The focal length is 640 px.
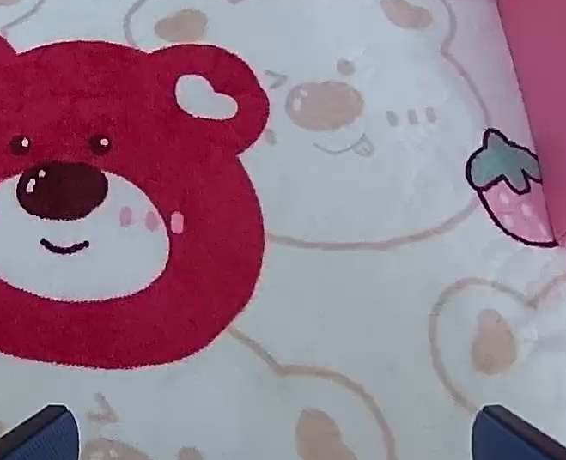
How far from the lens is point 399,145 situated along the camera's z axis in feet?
1.281

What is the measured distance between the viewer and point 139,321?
1.079ft

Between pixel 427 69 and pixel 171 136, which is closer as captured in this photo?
pixel 171 136

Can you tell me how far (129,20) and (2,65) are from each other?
9.1 centimetres

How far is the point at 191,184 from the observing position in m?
0.367

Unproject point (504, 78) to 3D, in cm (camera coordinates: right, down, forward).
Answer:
(15.2, -10.6, 41.7)

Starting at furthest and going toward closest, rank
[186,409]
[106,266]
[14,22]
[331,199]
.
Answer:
[14,22] > [331,199] > [106,266] > [186,409]

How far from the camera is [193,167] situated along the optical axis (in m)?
0.371

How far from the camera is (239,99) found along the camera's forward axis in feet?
1.294

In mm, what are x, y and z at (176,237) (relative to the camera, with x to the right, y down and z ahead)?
(-59, 4, 352)

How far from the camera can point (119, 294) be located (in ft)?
1.097

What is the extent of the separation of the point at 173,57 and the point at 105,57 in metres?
0.045

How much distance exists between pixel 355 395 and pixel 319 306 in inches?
2.03

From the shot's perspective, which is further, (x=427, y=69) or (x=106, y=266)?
(x=427, y=69)

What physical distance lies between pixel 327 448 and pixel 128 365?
0.359 ft

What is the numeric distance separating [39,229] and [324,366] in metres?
0.175

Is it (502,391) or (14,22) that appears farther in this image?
(14,22)

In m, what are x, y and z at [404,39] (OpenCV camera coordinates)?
(0.083, -0.130, 0.421)

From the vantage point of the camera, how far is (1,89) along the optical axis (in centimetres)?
38.2

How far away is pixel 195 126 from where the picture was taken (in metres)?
0.383

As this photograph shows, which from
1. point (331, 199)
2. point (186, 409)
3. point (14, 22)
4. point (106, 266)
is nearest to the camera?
point (186, 409)

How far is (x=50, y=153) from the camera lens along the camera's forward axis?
14.39 inches

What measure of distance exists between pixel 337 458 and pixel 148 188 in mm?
182
